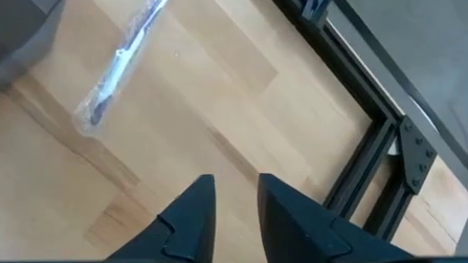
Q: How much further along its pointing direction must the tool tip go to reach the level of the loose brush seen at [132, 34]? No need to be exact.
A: 7 in
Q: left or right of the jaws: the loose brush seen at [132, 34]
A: left
